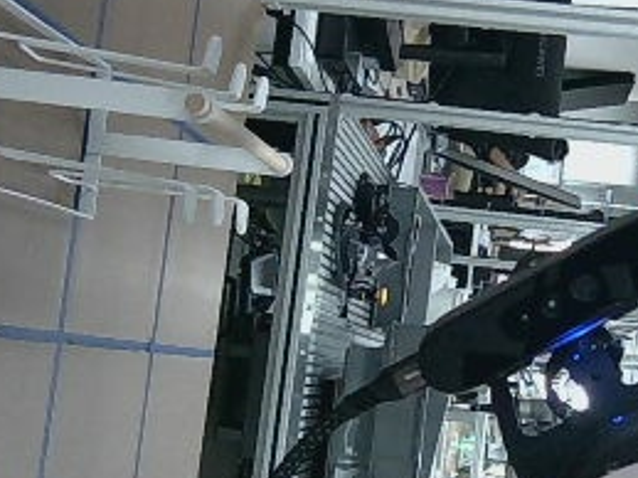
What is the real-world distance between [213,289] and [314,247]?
642 millimetres

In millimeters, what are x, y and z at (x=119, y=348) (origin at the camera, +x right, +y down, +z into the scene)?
(-193, 108, 1135)

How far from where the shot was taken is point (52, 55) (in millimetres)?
931

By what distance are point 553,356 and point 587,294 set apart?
0.023 m

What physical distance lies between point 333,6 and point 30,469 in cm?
77.4

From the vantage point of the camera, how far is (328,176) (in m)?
2.063

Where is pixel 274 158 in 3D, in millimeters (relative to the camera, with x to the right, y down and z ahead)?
(-34, -63, 928)

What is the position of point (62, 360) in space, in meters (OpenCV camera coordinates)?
(-0.218, 0.106, 1.006)

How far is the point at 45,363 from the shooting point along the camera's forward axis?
3.192 feet

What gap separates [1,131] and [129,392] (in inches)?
15.32

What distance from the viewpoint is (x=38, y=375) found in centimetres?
95.9

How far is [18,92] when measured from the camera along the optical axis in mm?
790

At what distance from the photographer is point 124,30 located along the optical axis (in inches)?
42.27

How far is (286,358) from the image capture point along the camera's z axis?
203.7 centimetres

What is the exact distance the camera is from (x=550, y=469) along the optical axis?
31.8 centimetres

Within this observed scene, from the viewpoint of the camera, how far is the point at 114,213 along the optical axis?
42.74 inches
